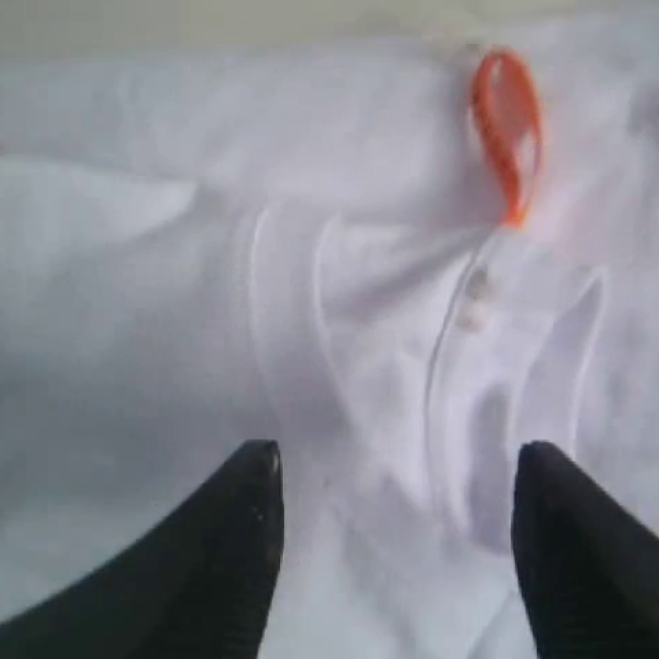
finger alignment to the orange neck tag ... 0.03 m to the right; 0.05 m up
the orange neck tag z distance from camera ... 0.20 m
